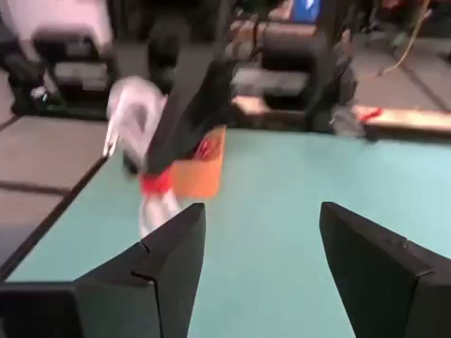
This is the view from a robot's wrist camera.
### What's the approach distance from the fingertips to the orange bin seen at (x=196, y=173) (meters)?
Approximately 0.290 meters.

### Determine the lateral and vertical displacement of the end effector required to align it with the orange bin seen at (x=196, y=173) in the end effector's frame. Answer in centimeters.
It's 7.1 centimeters left and 9.9 centimeters down in the gripper's frame.

